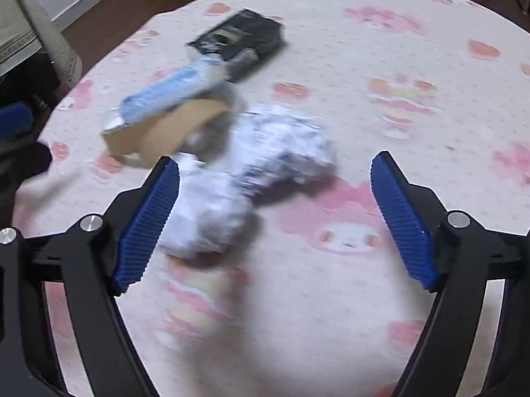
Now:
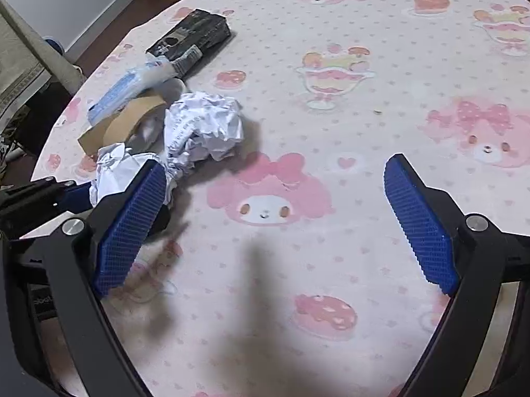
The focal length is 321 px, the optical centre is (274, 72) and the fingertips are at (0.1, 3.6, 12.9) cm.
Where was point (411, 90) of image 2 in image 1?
[477, 131]
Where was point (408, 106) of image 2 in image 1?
[477, 145]
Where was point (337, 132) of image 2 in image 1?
[415, 164]
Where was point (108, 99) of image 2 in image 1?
[153, 94]
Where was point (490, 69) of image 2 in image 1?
out of view
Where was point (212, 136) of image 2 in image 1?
[308, 159]
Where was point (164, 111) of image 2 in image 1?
[230, 119]
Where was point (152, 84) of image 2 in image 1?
[212, 86]
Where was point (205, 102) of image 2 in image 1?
[289, 119]
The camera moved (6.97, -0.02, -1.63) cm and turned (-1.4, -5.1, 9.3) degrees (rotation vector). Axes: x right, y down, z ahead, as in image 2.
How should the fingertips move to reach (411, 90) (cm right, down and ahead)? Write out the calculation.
Match in image 1: (477, 131)
Lens distortion: too large to triangulate
Estimated depth ≈ 18.3 cm
Right of the camera ≈ 8.4 cm
Down from the camera ≈ 1.1 cm
Offset = (right, down, depth) - fingertips = (8.4, 1.1, 18.3) - (0.1, 3.6, 12.9) = (8.3, -2.5, 5.4) cm
Is that point where the fingertips would close? no
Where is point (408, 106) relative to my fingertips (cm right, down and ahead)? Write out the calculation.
Match in image 1: (477, 145)
Lens distortion: too large to triangulate
Estimated depth ≈ 17.5 cm
Right of the camera ≈ 7.9 cm
Down from the camera ≈ 2.0 cm
Offset = (right, down, depth) - fingertips = (7.9, 2.0, 17.5) - (0.1, 3.6, 12.9) = (7.8, -1.6, 4.6) cm
Is that point where the fingertips would close? no
